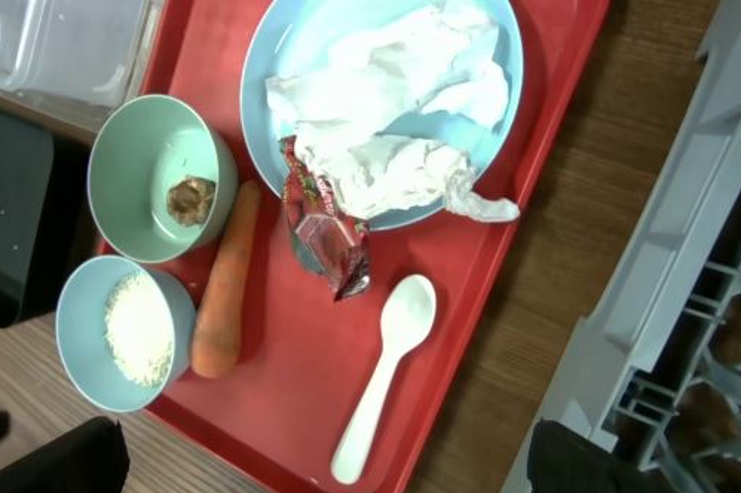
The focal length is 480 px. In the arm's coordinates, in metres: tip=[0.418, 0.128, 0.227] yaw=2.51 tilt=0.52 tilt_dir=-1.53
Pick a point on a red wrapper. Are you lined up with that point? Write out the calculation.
Red wrapper: at (330, 235)
Spot straight below the gripper: (444, 310)
Gap right in the picture ≈ -0.068 m
Gap up in the picture ≈ 0.048 m
Picture right, in the arm's axes = (cos(yaw), sin(yaw)) = (cos(2.51), sin(2.51)) = (-0.807, 0.590)
Picture up, in the arm's axes = (-sin(yaw), cos(yaw)) = (-0.590, -0.807)
Move = gap right * picture right + gap up * picture up = -0.068 * (-0.807, 0.590) + 0.048 * (-0.590, -0.807) = (0.027, -0.079) m
New position = tip + move = (0.418, 0.128) + (0.027, -0.079) = (0.445, 0.049) m
Length of the move = sqrt(0.027^2 + (-0.079)^2) = 0.083 m
Lined up (within 0.02 m)? 0.083 >= 0.02, so no
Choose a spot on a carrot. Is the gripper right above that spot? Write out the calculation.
Carrot: at (217, 336)
Spot straight below the gripper: (444, 310)
Gap right in the picture ≈ -0.154 m
Gap up in the picture ≈ -0.022 m
Picture right, in the arm's axes = (cos(yaw), sin(yaw)) = (cos(2.51), sin(2.51)) = (-0.807, 0.590)
Picture up, in the arm's axes = (-sin(yaw), cos(yaw)) = (-0.590, -0.807)
Move = gap right * picture right + gap up * picture up = -0.154 * (-0.807, 0.590) + (-0.022) * (-0.590, -0.807) = (0.137, -0.073) m
New position = tip + move = (0.418, 0.128) + (0.137, -0.073) = (0.555, 0.055) m
Length of the move = sqrt(0.137^2 + (-0.073)^2) = 0.155 m
Lined up (within 0.02 m)? 0.155 >= 0.02, so no
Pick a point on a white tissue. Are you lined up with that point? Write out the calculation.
White tissue: at (412, 66)
Spot straight below the gripper: (444, 310)
Gap right in the picture ≈ -0.016 m
Gap up in the picture ≈ 0.146 m
Picture right, in the arm's axes = (cos(yaw), sin(yaw)) = (cos(2.51), sin(2.51)) = (-0.807, 0.590)
Picture up, in the arm's axes = (-sin(yaw), cos(yaw)) = (-0.590, -0.807)
Move = gap right * picture right + gap up * picture up = -0.016 * (-0.807, 0.590) + 0.146 * (-0.590, -0.807) = (-0.073, -0.127) m
New position = tip + move = (0.418, 0.128) + (-0.073, -0.127) = (0.345, 0.001) m
Length of the move = sqrt((-0.073)^2 + (-0.127)^2) = 0.146 m
Lined up (within 0.02 m)? 0.146 >= 0.02, so no
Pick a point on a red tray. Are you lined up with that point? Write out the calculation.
Red tray: at (266, 416)
Spot straight below the gripper: (444, 310)
Gap right in the picture ≈ -0.132 m
Gap up in the picture ≈ -0.088 m
Picture right, in the arm's axes = (cos(yaw), sin(yaw)) = (cos(2.51), sin(2.51)) = (-0.807, 0.590)
Picture up, in the arm's axes = (-sin(yaw), cos(yaw)) = (-0.590, -0.807)
Move = gap right * picture right + gap up * picture up = -0.132 * (-0.807, 0.590) + (-0.088) * (-0.590, -0.807) = (0.158, -0.007) m
New position = tip + move = (0.418, 0.128) + (0.158, -0.007) = (0.576, 0.121) m
Length of the move = sqrt(0.158^2 + (-0.007)^2) = 0.158 m
Lined up (within 0.02 m)? 0.158 >= 0.02, so no
